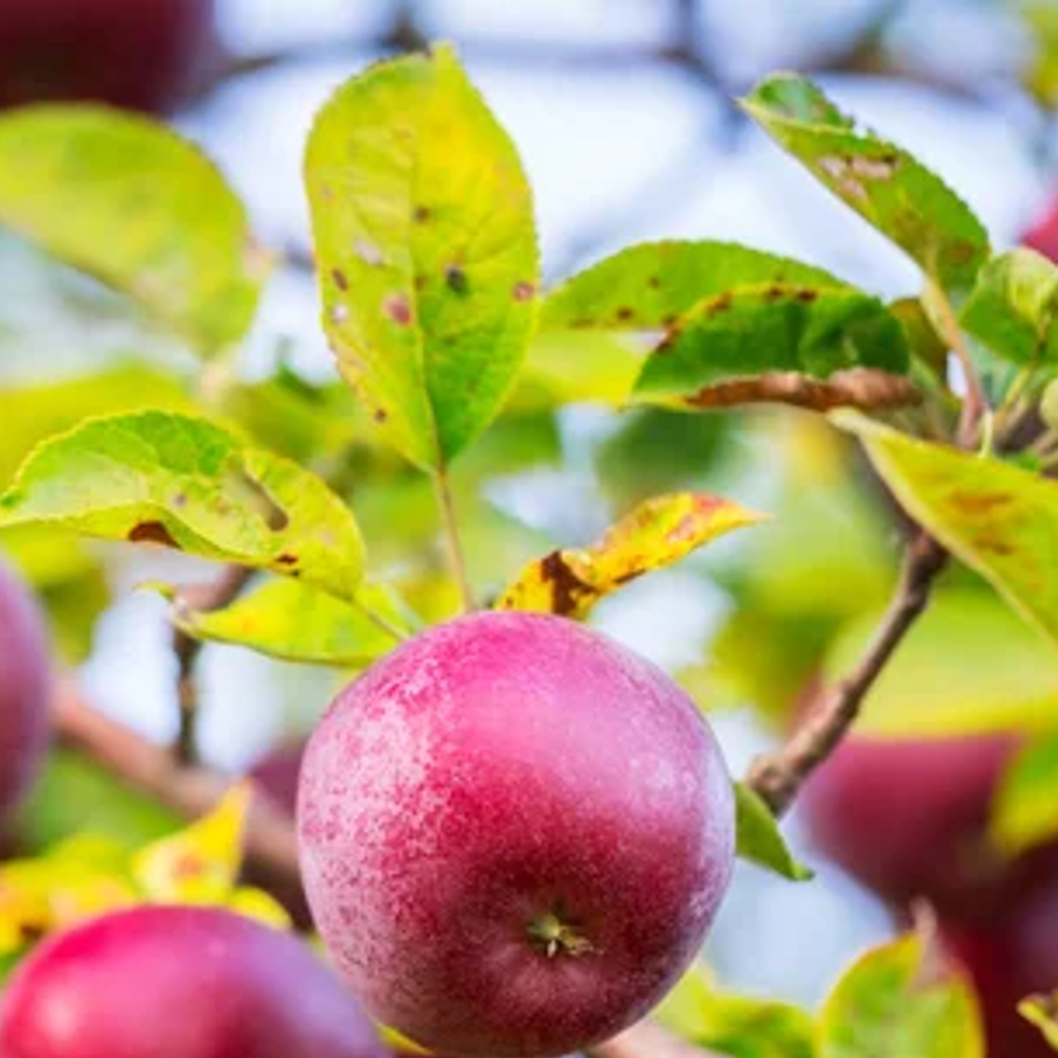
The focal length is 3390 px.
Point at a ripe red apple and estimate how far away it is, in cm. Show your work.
Position in the image: (515, 837)
Edges: (490, 1056), (535, 619)
Size in pixels = √((535 - 490)² + (1056 - 619)²) = 439 px
Actual size ≈ 7.0 cm
Distance = focal length · actual size / size in pixels = 3390 · 7.0 / 439 = 54.1 cm
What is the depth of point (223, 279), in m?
0.80
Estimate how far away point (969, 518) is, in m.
0.56
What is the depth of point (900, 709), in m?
0.78
